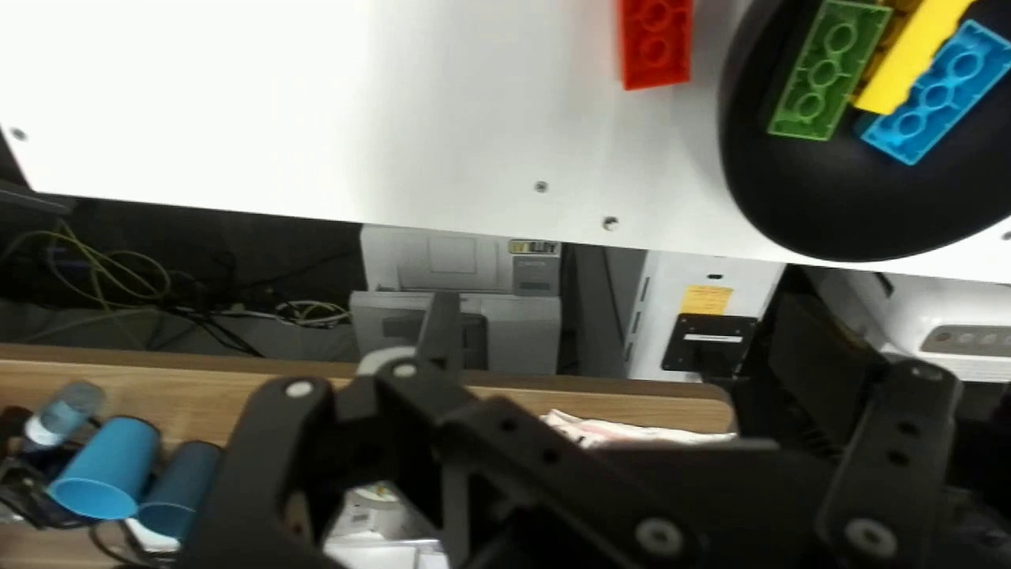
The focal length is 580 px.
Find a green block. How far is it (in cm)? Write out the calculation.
Location: (847, 26)
Edges: (798, 56), (857, 83)
Size in pixels = √((857 - 798)² + (83 - 56)²) = 65 px
Real size ≈ 3.0 cm
Distance from the camera = focal length × real size / size in pixels = 580 × 3.0 / 65 = 26.8 cm
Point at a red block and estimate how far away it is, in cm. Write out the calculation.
Location: (668, 54)
Edges: (622, 45), (690, 45)
Size in pixels = 690 - 622 = 68 px
Real size ≈ 3.2 cm
Distance from the camera = focal length × real size / size in pixels = 580 × 3.2 / 68 = 27.3 cm
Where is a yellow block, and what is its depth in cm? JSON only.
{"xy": [921, 26], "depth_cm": 25.0}
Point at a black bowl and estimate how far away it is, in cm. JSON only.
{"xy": [847, 206], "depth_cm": 31.6}
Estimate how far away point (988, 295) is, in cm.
91.2
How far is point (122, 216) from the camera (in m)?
1.35
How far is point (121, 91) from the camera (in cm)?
31.2
